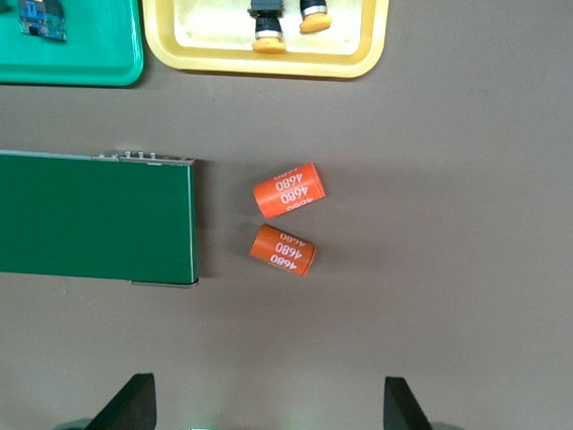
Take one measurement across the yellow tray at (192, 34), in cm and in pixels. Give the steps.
Actual size ≈ 26.3 cm
Edges: (146, 38), (383, 38)
Apparent size = 383 − 146 = 237 px
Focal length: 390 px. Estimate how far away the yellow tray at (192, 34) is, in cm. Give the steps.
Depth = focal length × actual size / apparent size = 390 × 26.3 / 237 = 43.3 cm
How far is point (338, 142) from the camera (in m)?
0.493
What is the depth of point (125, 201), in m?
0.454
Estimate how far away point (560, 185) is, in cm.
50.4
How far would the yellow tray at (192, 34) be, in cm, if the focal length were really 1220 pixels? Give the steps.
Depth = focal length × actual size / apparent size = 1220 × 26.3 / 237 = 135.4 cm
